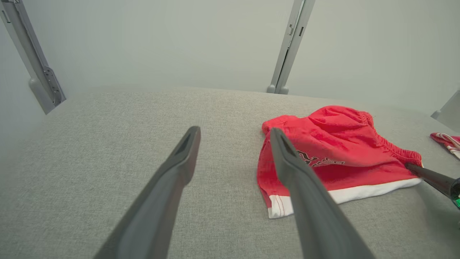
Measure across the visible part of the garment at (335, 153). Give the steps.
Physical span ~ 15.0 cm
Endpoints: (325, 107), (346, 201)
Span in pixels = sqrt((346 - 325)**2 + (201 - 107)**2) = 96 px
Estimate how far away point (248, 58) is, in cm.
75.9
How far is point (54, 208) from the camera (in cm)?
18.8
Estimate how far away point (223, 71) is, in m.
0.79
